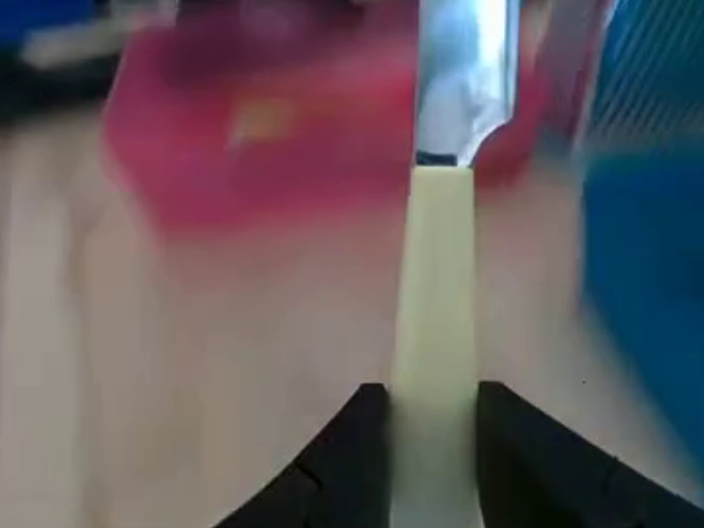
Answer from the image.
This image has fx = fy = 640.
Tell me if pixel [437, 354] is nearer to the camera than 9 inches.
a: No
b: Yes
b
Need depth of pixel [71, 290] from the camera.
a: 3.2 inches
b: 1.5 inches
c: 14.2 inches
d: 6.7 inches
c
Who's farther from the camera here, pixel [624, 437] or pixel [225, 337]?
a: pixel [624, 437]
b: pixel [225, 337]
b
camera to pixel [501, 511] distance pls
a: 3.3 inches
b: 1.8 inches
a
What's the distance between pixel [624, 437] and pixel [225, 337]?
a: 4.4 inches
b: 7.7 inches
b
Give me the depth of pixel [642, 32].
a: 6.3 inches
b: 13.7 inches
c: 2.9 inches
b
